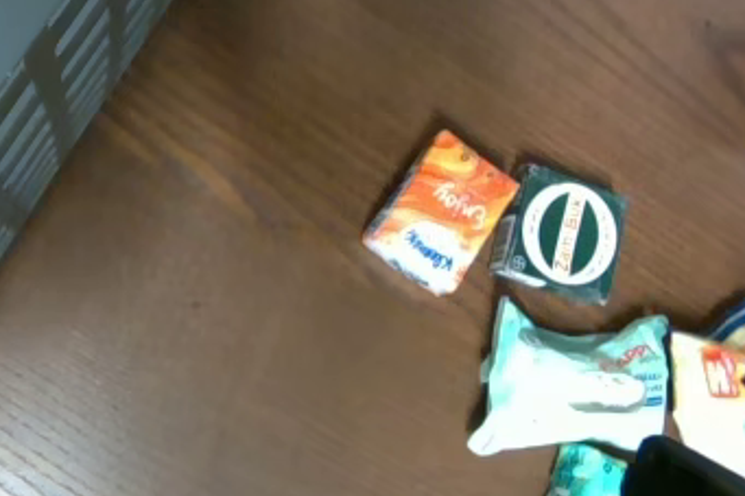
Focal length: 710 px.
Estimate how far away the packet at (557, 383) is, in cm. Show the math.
True size ≈ 9.8 cm
Opposite edges: (481, 376), (664, 394)
Size in pixels = √((664 - 481)² + (394 - 376)²) = 184 px
Distance from the camera = focal length · true size / size in pixels = 710 · 9.8 / 184 = 37.8 cm
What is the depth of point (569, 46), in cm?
43.0
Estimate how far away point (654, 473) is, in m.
0.085
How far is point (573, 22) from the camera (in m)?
0.432
